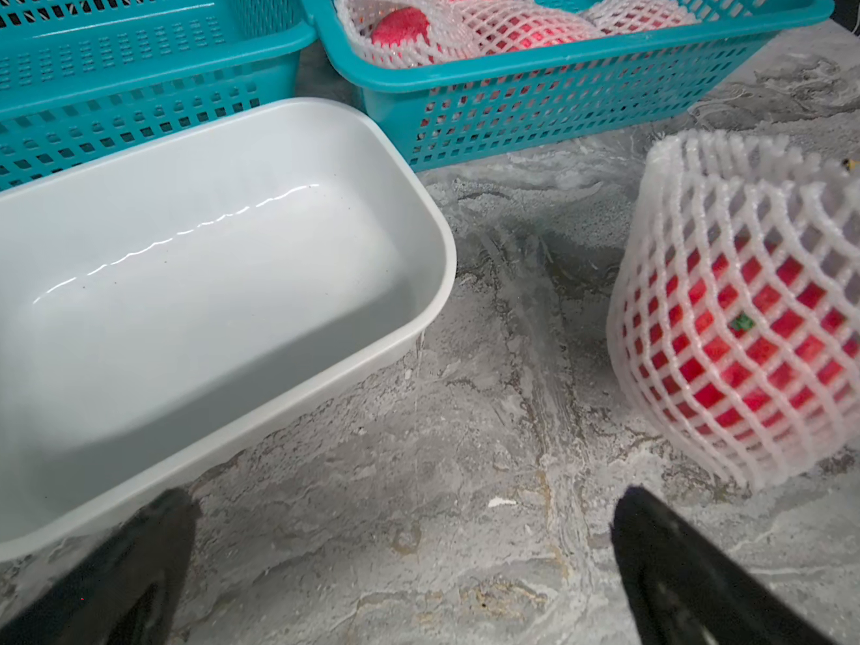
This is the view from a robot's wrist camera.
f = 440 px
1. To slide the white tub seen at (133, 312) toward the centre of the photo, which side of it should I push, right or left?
Left
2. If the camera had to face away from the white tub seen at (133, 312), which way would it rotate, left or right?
Right
